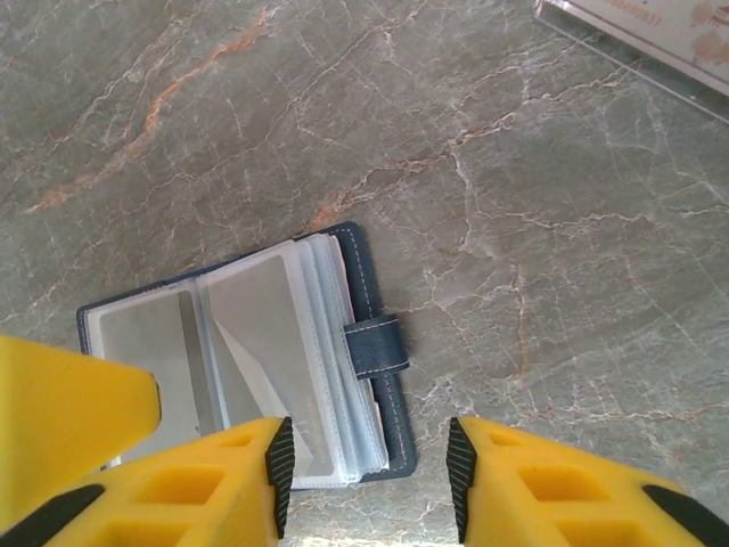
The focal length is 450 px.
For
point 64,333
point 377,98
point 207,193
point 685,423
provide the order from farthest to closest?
point 64,333, point 207,193, point 377,98, point 685,423

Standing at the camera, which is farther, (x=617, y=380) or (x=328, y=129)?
(x=328, y=129)

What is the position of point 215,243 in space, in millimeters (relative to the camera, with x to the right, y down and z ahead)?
(-73, -13, 211)

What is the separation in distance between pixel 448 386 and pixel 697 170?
117 millimetres

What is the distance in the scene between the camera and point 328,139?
0.196 metres

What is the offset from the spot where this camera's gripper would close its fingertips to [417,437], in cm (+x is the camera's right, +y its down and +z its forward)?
(1.9, 3.1, 8.3)

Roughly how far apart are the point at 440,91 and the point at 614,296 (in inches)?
4.10

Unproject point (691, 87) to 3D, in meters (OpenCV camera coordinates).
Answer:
(0.112, -0.063, 0.153)

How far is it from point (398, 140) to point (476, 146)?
0.107 ft

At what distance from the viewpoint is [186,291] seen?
0.206 meters

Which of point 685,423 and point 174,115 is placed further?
point 174,115

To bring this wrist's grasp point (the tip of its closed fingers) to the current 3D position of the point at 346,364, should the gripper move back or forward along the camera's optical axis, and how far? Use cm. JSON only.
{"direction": "forward", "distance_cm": 8.1}

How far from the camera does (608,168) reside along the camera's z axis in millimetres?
161

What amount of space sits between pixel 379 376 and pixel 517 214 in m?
0.082

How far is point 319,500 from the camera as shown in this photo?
18.7 centimetres

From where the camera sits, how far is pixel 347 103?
0.194 metres

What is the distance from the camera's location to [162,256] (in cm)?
22.0

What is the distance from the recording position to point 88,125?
9.53 inches

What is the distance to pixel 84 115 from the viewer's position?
24.3cm

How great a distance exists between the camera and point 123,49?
0.238 m

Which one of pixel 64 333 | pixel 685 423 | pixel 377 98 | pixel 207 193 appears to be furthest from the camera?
pixel 64 333

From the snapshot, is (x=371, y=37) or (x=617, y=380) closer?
(x=617, y=380)

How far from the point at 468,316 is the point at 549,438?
2.06 inches

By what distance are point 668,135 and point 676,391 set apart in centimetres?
8.9

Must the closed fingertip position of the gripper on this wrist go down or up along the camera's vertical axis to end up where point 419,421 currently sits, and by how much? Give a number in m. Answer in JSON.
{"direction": "down", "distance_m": 0.025}

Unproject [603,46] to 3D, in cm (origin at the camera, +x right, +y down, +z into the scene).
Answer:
(8.7, -8.3, 16.3)

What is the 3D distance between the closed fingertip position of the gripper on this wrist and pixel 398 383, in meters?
0.086
